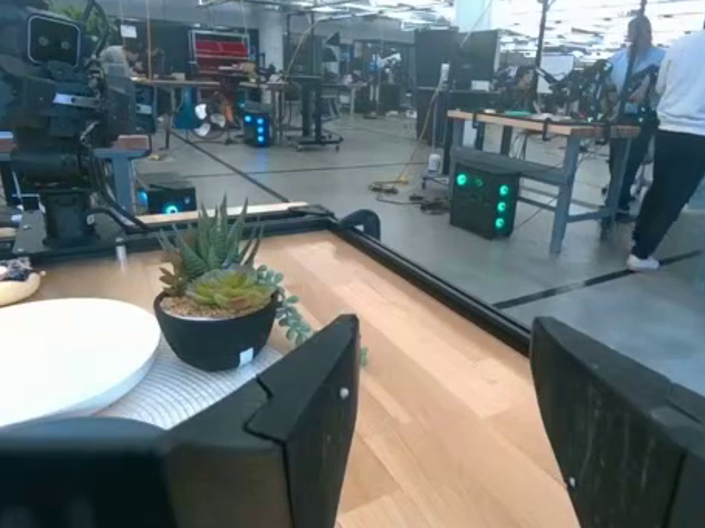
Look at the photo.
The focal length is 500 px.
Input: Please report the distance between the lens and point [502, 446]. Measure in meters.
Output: 0.361
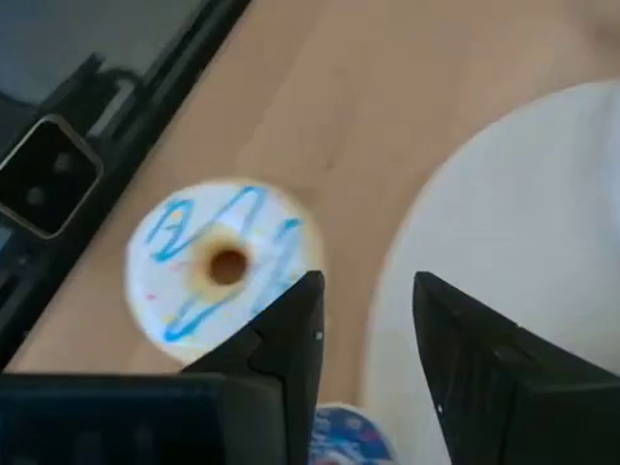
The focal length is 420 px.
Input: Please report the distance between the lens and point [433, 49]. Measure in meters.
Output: 0.252
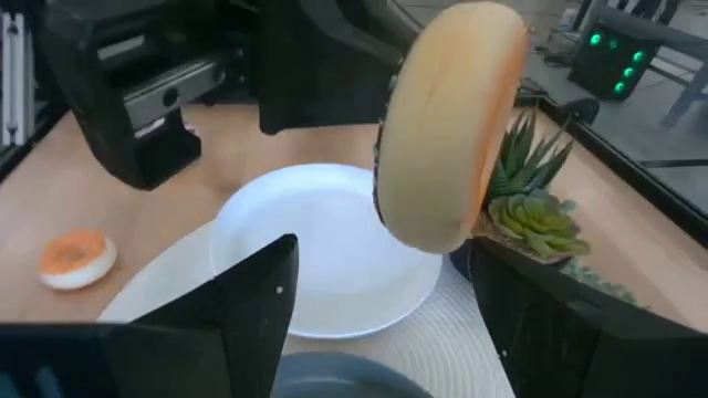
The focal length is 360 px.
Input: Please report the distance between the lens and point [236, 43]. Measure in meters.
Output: 0.126
